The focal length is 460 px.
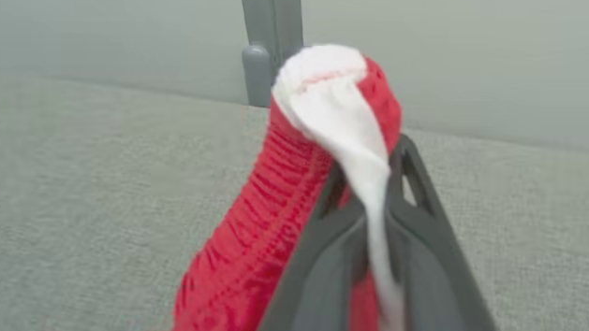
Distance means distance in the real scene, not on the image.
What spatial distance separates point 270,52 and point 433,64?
221 mm

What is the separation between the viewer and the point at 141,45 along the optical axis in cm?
67.6

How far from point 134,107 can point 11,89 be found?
0.10 m

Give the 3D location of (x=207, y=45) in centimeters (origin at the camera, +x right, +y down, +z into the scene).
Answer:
(-12.0, -16.7, 64.8)

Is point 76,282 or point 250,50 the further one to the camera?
point 250,50

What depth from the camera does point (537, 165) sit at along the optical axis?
0.965ft

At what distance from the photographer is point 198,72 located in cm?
68.8

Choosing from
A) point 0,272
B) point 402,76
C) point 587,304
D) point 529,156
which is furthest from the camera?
point 402,76

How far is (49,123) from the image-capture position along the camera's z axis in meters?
0.34

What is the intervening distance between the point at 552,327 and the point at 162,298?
0.19m

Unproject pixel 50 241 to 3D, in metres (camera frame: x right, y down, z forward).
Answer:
(-0.126, 0.039, 0.264)

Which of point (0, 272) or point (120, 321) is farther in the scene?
point (0, 272)

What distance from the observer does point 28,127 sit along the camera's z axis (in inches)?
13.13

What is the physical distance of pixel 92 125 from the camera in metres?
0.33

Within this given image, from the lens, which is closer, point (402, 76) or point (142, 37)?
point (402, 76)

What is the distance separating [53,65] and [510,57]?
667 millimetres

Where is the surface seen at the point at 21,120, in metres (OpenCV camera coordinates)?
(-0.187, -0.032, 0.340)

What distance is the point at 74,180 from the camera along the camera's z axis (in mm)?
295

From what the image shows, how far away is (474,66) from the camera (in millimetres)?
556

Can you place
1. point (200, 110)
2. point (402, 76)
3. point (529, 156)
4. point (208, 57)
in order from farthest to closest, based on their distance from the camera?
point (208, 57) > point (402, 76) > point (200, 110) > point (529, 156)

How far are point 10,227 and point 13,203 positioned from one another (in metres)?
0.02

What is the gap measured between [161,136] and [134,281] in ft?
0.36

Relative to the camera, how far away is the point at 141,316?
0.23 meters
